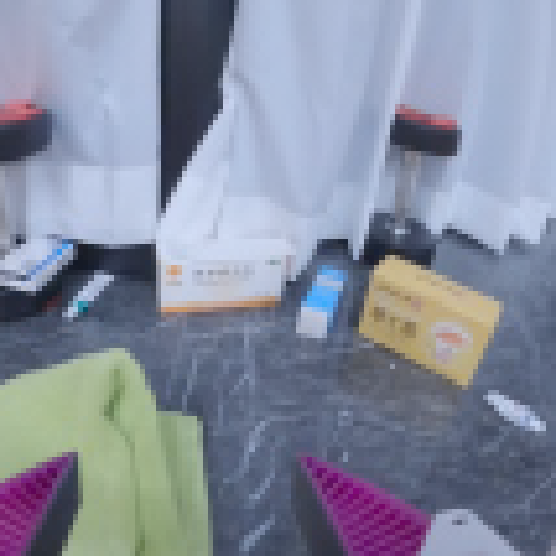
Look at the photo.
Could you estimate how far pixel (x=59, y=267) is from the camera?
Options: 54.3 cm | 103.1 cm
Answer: 54.3 cm
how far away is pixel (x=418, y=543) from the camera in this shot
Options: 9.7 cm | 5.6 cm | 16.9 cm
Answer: 9.7 cm
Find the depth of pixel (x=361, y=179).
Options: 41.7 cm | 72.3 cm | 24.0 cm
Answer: 72.3 cm
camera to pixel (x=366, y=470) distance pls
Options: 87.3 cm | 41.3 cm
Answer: 41.3 cm
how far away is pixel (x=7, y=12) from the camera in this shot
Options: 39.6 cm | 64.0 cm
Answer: 39.6 cm
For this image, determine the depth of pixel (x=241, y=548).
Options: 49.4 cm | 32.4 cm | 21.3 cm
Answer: 32.4 cm
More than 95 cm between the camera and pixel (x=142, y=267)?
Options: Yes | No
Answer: No
